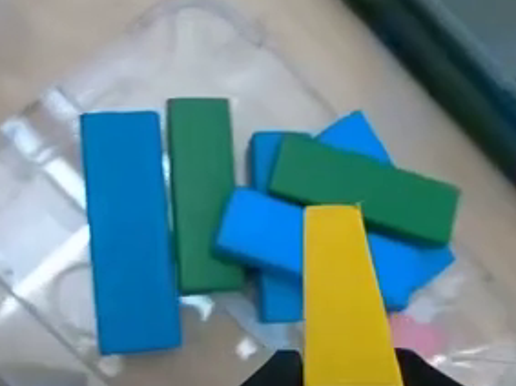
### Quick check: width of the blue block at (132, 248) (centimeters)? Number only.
2.7

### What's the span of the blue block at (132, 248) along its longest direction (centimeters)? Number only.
8.8

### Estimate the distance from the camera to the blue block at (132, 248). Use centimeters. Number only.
21.5

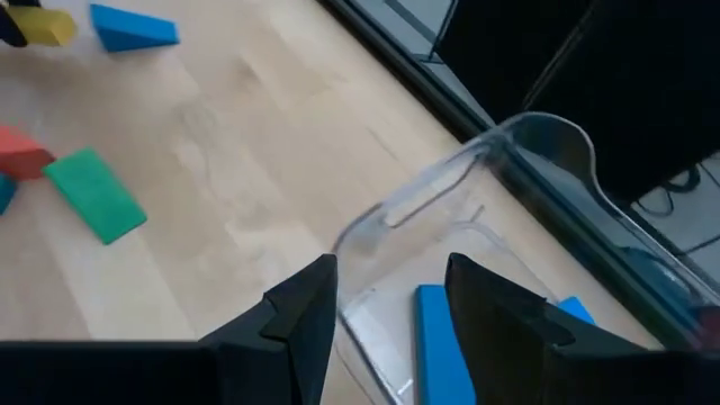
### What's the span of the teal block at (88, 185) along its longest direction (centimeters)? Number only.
6.1

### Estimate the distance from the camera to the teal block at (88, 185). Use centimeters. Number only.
23.2

